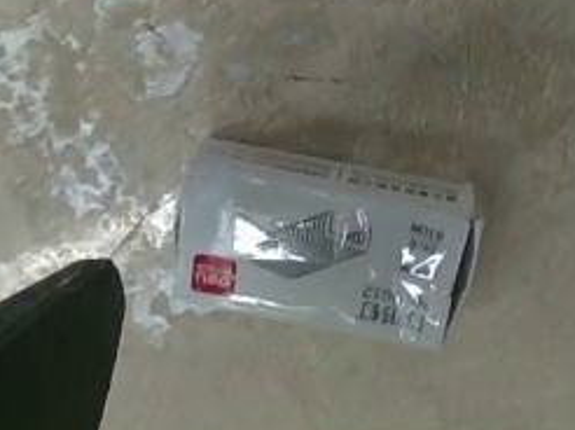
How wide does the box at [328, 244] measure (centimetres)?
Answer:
It measures about 3.2 cm.
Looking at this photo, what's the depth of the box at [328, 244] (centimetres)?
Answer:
Estimated at 17.4 cm.
